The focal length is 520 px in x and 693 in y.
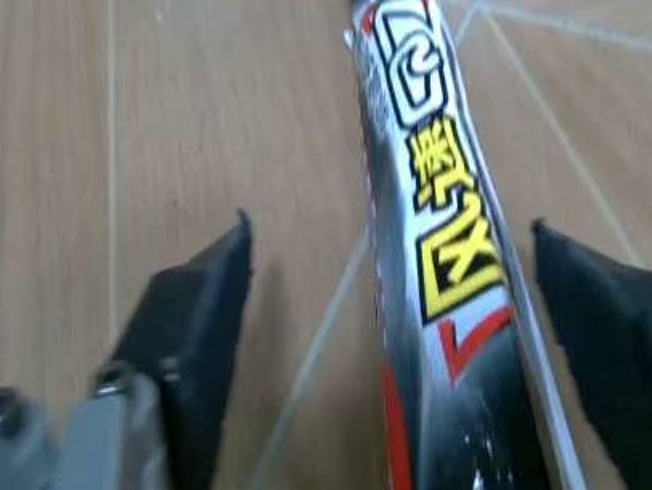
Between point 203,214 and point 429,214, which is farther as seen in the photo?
point 203,214

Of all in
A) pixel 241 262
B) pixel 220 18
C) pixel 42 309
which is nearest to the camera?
pixel 241 262

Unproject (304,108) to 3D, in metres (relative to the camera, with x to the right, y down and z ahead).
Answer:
(-0.008, -0.038, 0.195)

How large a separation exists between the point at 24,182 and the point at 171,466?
0.505ft

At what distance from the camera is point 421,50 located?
153mm

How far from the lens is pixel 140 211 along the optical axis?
188 millimetres

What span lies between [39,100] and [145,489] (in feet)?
0.63

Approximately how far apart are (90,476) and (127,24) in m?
0.20

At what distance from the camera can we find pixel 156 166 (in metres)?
0.20

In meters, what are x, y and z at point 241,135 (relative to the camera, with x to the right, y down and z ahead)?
(-0.031, -0.031, 0.195)

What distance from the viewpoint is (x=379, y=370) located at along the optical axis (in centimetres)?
14.4

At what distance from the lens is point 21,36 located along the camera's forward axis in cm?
25.4

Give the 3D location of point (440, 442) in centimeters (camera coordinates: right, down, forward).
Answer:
(2.4, 3.1, 10.6)

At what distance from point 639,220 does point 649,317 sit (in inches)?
2.56

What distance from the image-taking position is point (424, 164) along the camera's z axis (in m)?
0.14

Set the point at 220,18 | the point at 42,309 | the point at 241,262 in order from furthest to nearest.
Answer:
1. the point at 220,18
2. the point at 42,309
3. the point at 241,262

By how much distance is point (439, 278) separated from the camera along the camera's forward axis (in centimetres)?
12.1

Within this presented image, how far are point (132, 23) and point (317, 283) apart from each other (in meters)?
0.14

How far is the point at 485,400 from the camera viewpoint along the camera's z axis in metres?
0.11

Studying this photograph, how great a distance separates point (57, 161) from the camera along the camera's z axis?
0.21 m

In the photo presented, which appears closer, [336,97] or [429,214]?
[429,214]

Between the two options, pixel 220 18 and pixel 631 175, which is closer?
pixel 631 175

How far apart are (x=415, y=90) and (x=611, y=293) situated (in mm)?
68
